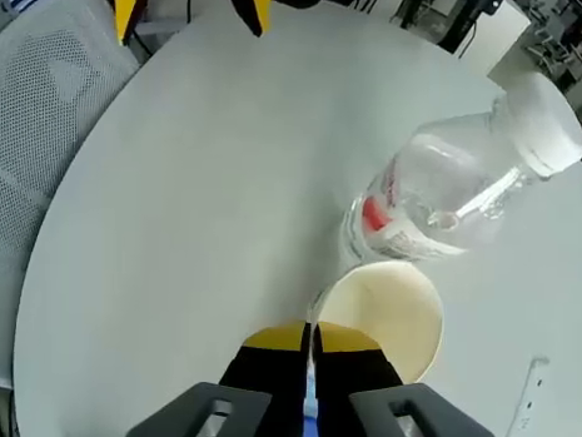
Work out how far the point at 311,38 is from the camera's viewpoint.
~28.4 cm.
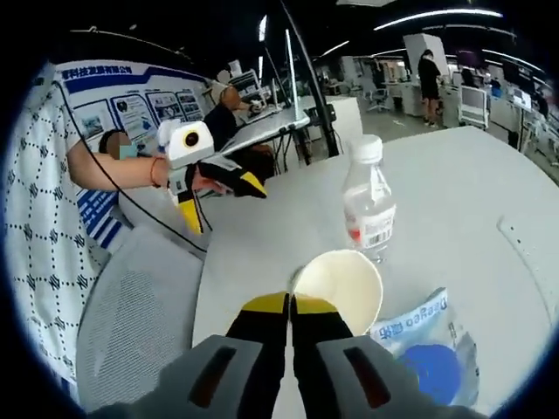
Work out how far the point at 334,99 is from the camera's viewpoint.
~170.3 cm.
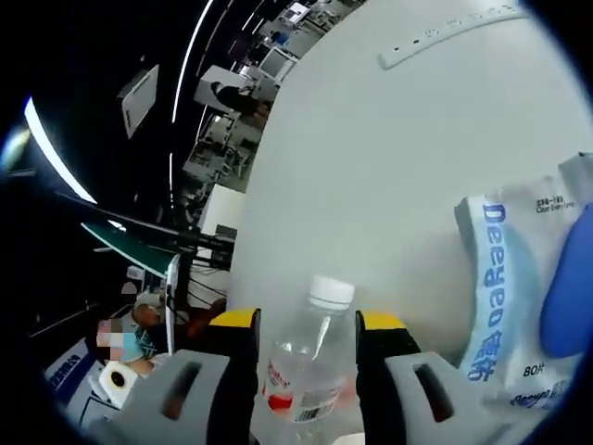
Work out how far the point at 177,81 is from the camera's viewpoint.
~282.8 cm.
